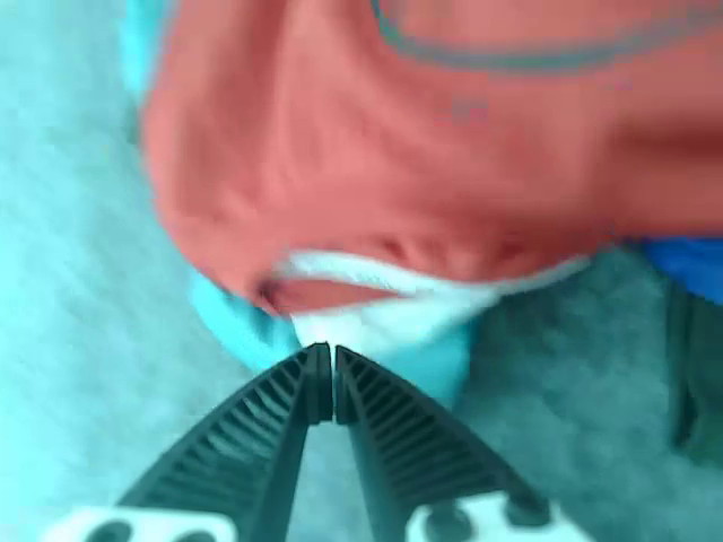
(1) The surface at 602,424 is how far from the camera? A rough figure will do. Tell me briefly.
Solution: 0.16 m.
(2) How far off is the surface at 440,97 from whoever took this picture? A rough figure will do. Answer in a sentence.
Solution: The camera is 0.12 m from the surface at 440,97.
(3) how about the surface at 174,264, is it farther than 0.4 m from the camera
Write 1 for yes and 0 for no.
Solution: 0
